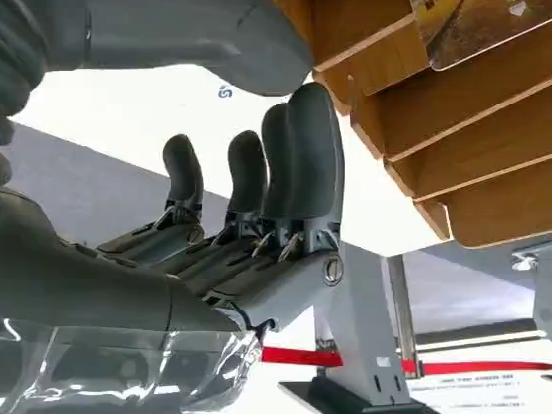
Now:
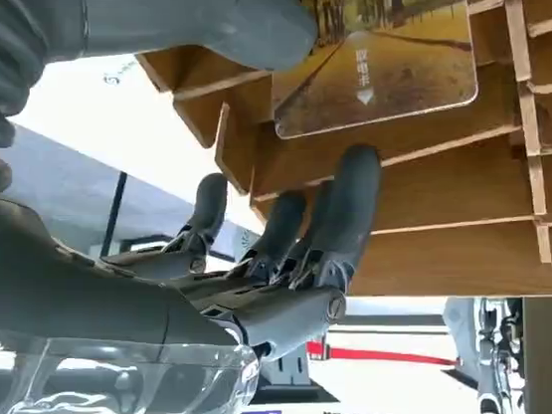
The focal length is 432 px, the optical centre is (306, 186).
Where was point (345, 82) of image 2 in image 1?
[494, 2]
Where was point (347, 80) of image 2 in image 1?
[496, 0]
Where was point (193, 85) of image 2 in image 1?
[331, 50]
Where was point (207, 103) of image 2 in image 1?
[336, 71]
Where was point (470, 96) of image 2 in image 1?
out of view
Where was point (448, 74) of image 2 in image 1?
out of view
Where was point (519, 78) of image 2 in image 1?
out of view
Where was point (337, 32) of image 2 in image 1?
out of view
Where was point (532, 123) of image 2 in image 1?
out of view
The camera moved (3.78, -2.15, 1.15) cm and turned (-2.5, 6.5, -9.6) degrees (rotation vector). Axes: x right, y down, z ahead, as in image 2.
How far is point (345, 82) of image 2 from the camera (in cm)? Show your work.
Match in image 1: (494, 2)
Lens distortion: small
Without the rotation = (494, 2) rotated by (2.5, -6.5, 9.6) degrees = (469, 18)
Disparity in x = 469 - 345 = 124 px
Pixels from centre = 469 - 306 = 163 px
Depth = (focal length * move right - pixels from centre * move ahead) / disparity = (432 * 3.78 - 163 * 1.15) / 124 = (1632.96 - 187.45) / 124 = 1445.51 / 124 = 11.7 cm
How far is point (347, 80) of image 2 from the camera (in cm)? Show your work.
Match in image 1: (496, 0)
Lens distortion: small
Without the rotation = (496, 0) rotated by (2.5, -6.5, 9.6) degrees = (472, 16)
Disparity in x = 472 - 347 = 125 px
Pixels from centre = 472 - 306 = 166 px
Depth = (focal length * move right - pixels from centre * move ahead) / disparity = (432 * 3.78 - 166 * 1.15) / 125 = (1632.96 - 190.9) / 125 = 1442.06 / 125 = 11.5 cm
